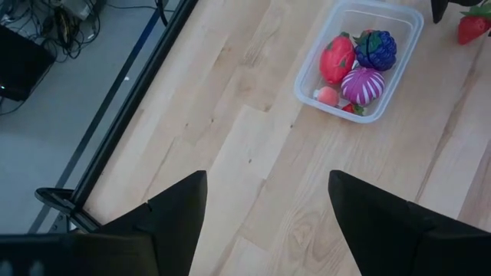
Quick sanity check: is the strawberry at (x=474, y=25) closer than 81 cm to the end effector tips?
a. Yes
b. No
a
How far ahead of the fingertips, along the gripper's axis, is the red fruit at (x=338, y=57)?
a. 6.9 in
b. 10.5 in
b
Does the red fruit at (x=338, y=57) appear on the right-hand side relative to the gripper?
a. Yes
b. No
a
